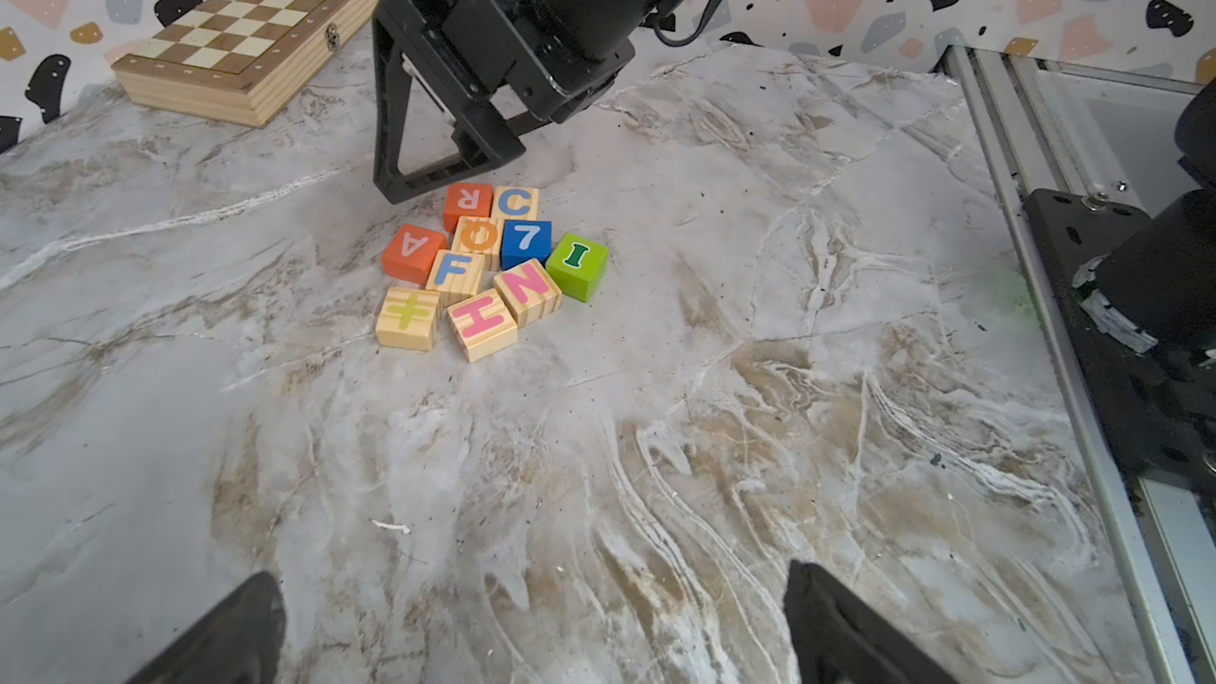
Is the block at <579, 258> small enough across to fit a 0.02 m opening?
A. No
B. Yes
A
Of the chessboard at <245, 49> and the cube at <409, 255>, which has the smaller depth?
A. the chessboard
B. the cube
B
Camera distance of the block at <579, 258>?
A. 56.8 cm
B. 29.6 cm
B
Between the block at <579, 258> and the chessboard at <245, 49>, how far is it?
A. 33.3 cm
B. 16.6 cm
A
